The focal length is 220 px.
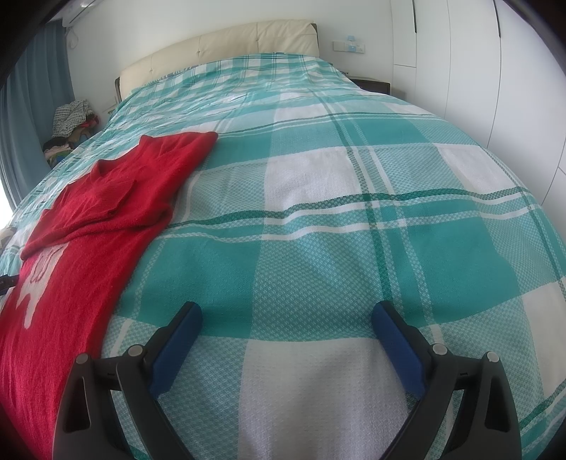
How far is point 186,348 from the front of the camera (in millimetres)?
80

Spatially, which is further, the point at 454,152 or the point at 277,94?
the point at 277,94

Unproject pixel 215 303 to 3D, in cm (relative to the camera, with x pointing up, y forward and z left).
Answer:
(-3.1, 10.4, 3.6)

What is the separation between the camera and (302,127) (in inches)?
9.40

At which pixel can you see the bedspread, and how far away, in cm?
[353, 247], 12.0 cm

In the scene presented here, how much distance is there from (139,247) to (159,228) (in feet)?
0.09

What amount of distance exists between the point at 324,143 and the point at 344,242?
0.424 feet

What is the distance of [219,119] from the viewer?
32.8cm

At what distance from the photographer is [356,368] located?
76mm

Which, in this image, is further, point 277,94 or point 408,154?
point 277,94

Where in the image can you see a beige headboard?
(219, 46)

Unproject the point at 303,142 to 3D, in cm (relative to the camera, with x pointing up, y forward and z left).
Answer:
(10.6, 21.2, -1.8)

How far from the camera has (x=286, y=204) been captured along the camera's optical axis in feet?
0.52

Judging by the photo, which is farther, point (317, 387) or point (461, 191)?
point (461, 191)

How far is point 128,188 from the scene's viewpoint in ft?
0.63

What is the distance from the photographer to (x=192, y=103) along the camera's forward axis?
0.75 metres

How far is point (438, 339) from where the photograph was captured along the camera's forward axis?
7.8 centimetres

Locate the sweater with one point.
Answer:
(92, 226)

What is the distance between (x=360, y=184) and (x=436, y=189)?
0.208ft

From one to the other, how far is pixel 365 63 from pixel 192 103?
55.68 inches
